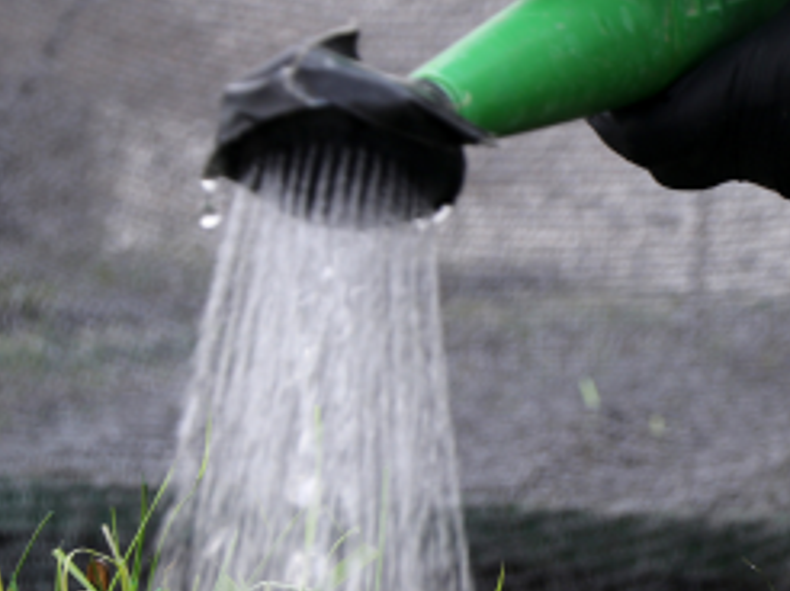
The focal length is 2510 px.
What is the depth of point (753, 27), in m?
1.093
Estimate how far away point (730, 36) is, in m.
1.082
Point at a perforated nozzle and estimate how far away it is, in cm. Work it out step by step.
Location: (342, 136)
Edges: (223, 114), (464, 158)
Span in the image = √((464 − 223)² + (158 − 114)²) = 245 px
Physical span ≈ 9.0 cm
Depth = focal length × physical span / span in the image = 2510 × 9.0 / 245 = 92.2 cm
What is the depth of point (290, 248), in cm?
98.7
